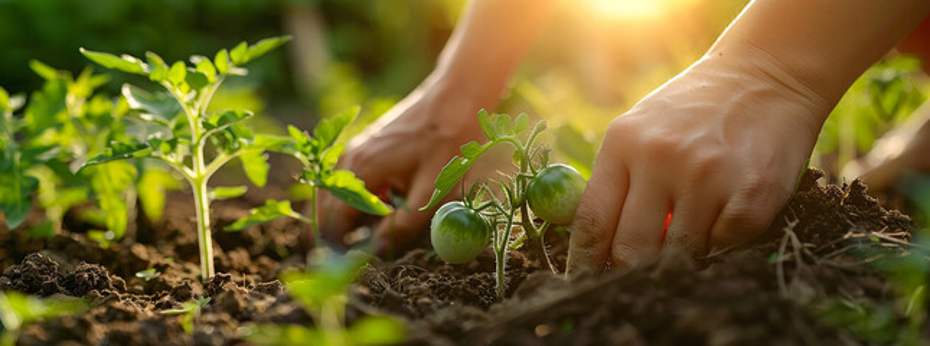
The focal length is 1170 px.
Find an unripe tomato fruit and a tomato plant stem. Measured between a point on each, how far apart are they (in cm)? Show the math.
Unripe tomato fruit: pixel (459, 232), depth ≈ 58.8 cm
Tomato plant stem: pixel (204, 228), depth ≈ 70.4 cm
Gap across the image ≈ 15.4 cm
Depth gap = 70.4 - 58.8 = 11.6 cm
Straight-line distance = sqrt(gap across the image^2 + depth gap^2) = sqrt(15.4^2 + 11.6^2) = 19.3 cm
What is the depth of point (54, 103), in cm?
78.7
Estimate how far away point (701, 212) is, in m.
0.569
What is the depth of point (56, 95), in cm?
78.7
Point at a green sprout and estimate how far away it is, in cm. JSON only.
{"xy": [193, 124], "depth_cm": 68.7}
